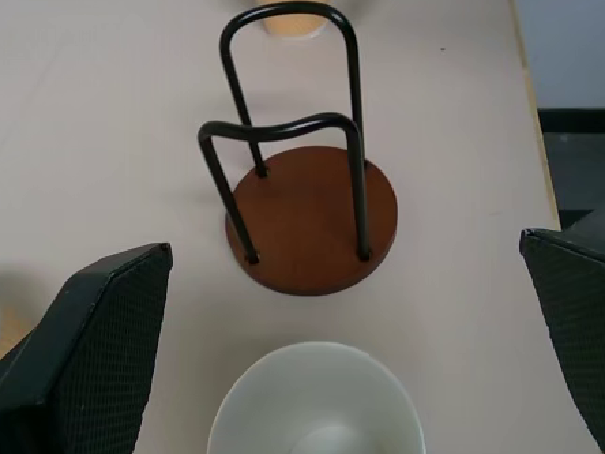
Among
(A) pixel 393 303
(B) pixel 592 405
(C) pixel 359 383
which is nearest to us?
(B) pixel 592 405

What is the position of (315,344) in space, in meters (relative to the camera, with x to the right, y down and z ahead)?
(0.004, 0.040, 0.187)

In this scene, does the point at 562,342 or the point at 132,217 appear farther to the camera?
the point at 132,217

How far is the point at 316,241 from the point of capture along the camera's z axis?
0.990ft

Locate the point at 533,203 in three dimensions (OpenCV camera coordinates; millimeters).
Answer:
(130, -13, 307)

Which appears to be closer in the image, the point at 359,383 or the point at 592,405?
the point at 592,405

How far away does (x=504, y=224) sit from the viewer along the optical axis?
30.2 centimetres

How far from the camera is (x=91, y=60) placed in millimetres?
421

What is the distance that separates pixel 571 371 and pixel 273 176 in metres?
0.252

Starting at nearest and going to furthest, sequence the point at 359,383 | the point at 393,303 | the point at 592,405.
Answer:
the point at 592,405 < the point at 359,383 < the point at 393,303

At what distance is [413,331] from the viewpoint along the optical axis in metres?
0.276

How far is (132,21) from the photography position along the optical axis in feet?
1.446

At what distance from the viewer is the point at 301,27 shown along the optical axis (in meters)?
0.396

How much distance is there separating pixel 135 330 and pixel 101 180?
292 mm

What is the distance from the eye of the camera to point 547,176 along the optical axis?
1.035ft

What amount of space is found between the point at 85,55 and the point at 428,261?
1.056 ft

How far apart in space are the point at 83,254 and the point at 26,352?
27.5 centimetres

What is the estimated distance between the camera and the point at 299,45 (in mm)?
395

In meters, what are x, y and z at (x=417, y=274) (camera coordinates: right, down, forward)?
(0.061, 0.025, 0.292)

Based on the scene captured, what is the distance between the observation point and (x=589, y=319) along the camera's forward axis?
8.4 centimetres

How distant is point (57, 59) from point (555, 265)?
1.443 ft

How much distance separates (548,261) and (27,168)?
362mm

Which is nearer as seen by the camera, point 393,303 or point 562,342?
point 562,342
